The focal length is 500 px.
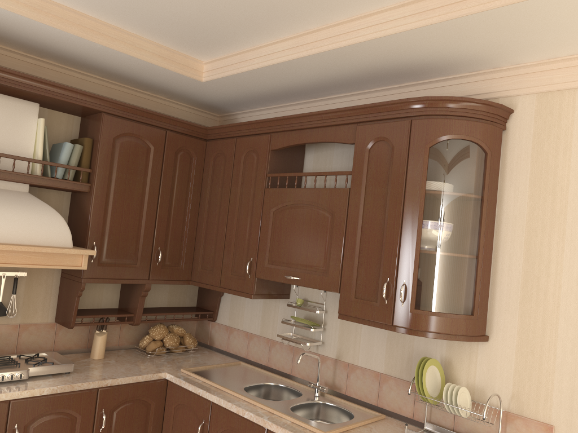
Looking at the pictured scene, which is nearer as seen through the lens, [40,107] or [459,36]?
[459,36]

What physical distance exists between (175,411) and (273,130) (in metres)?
1.64

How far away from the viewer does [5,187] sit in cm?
255

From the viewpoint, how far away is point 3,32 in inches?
96.0

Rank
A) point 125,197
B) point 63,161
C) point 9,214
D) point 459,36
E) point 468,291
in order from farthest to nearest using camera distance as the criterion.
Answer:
point 125,197 > point 63,161 > point 9,214 > point 468,291 > point 459,36

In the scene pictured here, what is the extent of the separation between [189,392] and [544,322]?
1.74 metres

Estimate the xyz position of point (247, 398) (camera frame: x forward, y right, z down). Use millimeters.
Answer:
(2438, -202, 887)

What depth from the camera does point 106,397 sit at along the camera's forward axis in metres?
2.53

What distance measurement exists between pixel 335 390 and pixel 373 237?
948mm

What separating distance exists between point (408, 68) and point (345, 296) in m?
1.12

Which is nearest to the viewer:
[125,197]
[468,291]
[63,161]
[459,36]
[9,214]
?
[459,36]

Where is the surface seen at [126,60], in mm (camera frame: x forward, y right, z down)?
(2665, -864, -831)

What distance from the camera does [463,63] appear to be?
7.30 ft

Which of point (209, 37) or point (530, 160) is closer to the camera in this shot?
point (530, 160)

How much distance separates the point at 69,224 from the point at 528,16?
2536 millimetres

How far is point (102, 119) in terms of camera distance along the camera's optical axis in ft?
9.12

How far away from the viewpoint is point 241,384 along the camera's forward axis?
2692 mm

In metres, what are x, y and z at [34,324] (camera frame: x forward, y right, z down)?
(2.83, -1.44, 0.61)

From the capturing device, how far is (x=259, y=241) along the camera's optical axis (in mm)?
2812

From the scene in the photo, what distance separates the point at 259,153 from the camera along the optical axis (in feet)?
9.51

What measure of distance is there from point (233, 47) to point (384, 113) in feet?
2.88

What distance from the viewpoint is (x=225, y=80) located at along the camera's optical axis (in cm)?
282

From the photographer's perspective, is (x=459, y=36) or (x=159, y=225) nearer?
(x=459, y=36)
